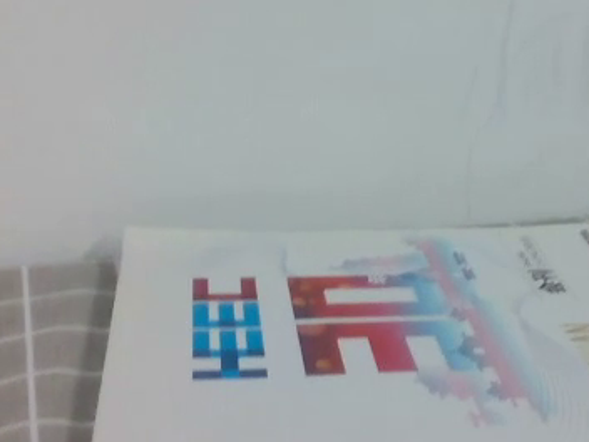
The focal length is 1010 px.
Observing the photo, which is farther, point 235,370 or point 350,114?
point 350,114

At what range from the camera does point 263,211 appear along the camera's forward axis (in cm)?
59.4

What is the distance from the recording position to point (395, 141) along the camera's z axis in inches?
23.44

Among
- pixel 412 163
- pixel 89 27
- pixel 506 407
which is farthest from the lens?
pixel 412 163

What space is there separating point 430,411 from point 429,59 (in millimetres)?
237

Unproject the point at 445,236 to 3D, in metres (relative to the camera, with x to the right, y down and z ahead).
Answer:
(0.087, 0.009, 0.576)

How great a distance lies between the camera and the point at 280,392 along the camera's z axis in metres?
0.429

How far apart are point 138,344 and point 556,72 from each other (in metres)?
0.304

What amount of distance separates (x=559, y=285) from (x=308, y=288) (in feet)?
0.430

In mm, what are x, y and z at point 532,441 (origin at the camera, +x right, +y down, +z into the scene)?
(94, 87, 399)

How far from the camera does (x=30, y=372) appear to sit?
0.460m

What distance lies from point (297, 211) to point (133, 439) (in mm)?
231

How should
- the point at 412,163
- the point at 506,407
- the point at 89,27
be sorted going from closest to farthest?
the point at 506,407
the point at 89,27
the point at 412,163

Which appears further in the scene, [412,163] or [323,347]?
[412,163]

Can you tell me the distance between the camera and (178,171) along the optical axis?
1.874 feet

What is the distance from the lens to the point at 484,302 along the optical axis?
50.5 centimetres

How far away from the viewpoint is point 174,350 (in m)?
0.458

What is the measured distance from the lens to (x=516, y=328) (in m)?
0.480

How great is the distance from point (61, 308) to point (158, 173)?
9.7 cm

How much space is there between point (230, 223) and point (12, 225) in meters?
0.120

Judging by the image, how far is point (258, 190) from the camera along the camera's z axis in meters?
0.588

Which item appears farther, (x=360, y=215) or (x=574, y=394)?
(x=360, y=215)

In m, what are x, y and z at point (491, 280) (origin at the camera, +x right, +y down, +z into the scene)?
(0.103, 0.031, 0.526)
